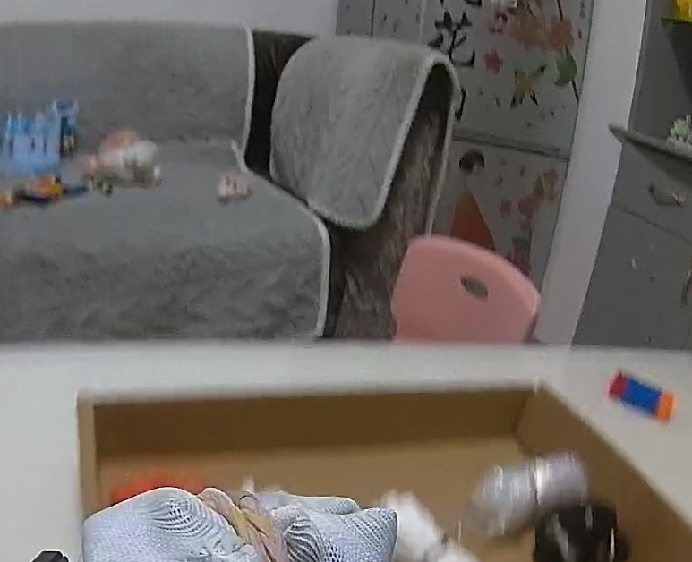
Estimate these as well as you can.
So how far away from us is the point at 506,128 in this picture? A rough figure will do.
around 154 centimetres
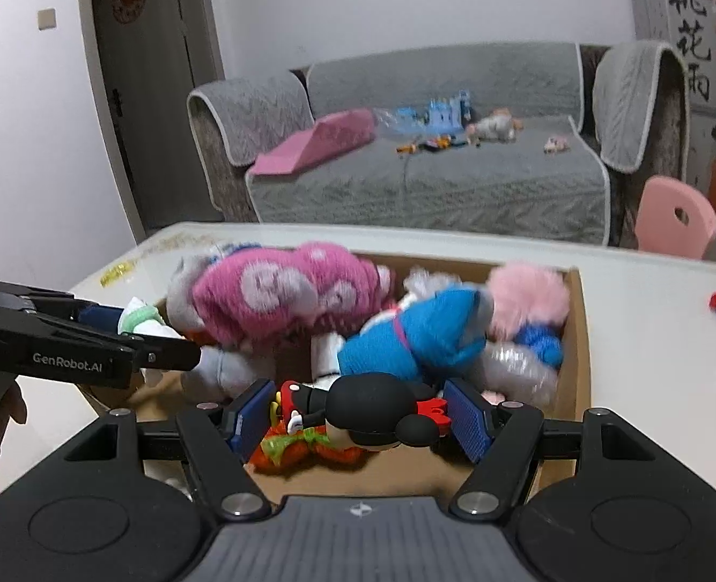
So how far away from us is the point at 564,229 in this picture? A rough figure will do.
around 94 centimetres
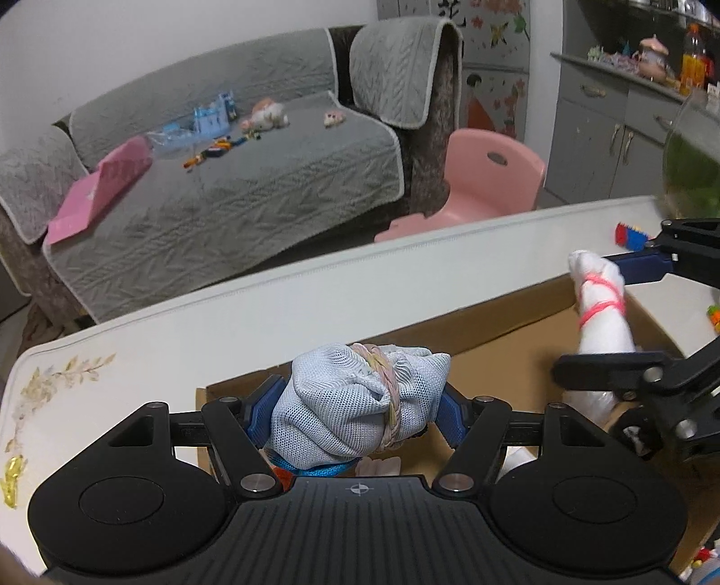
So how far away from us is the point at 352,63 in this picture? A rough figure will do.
around 102 centimetres
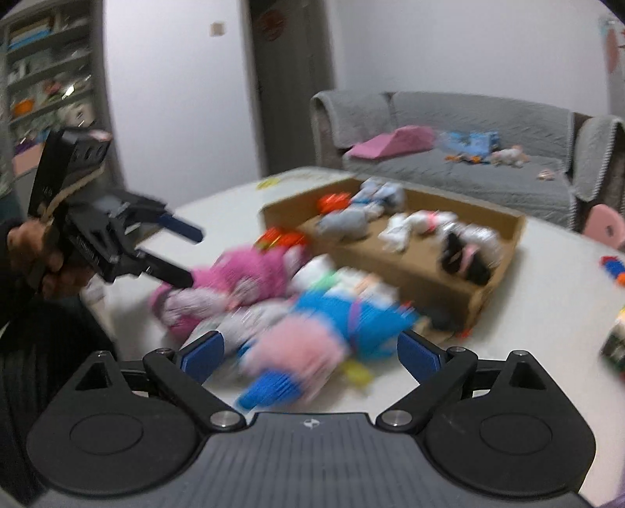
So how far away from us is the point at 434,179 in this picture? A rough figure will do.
around 114 centimetres
